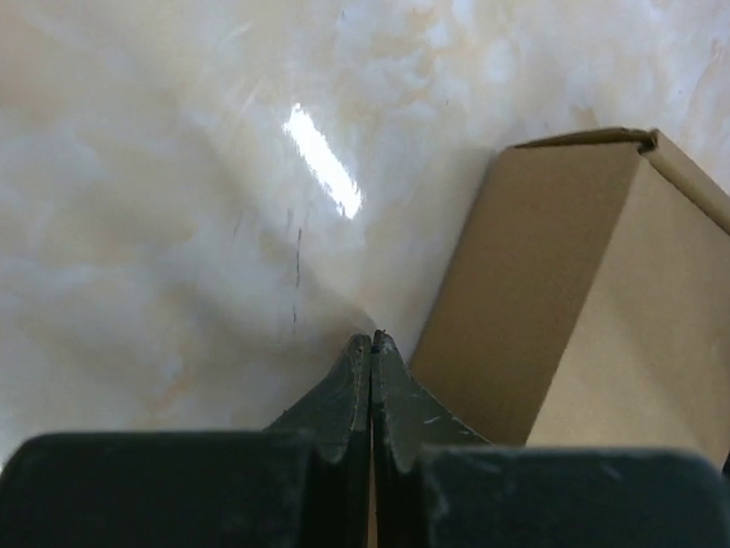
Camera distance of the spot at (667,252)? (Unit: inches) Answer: 4.9
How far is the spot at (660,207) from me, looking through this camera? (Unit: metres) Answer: 0.119
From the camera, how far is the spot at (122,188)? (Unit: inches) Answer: 4.7
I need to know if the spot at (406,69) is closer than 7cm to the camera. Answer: no
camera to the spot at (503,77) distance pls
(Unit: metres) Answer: 0.160
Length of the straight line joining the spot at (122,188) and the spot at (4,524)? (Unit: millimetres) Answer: 101
